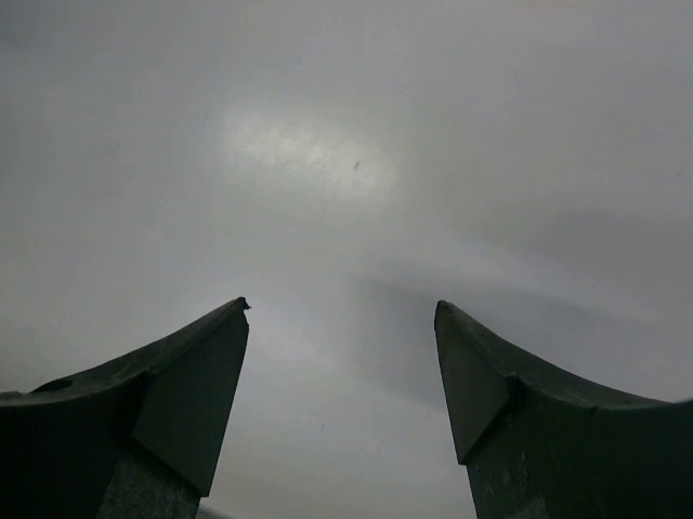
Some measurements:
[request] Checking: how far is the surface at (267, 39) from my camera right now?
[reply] The depth is 26.3 cm.
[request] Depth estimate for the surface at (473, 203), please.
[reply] Approximately 25.3 cm.
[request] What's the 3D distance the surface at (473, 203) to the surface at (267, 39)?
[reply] Around 16.3 cm.
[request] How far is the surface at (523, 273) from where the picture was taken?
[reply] Roughly 25.3 cm.
